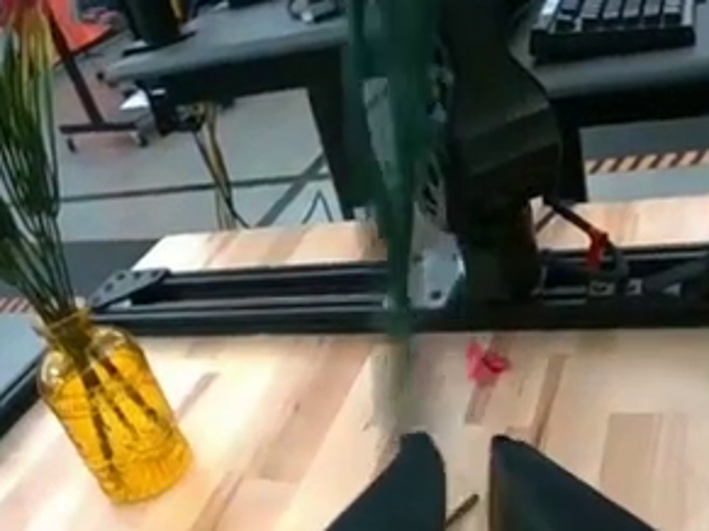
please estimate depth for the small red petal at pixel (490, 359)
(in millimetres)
520 millimetres.
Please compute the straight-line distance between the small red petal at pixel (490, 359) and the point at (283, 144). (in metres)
3.029 metres.
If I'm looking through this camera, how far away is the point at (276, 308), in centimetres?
63.2 centimetres.
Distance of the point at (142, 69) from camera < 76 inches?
Yes.
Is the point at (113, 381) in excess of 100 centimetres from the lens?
No.
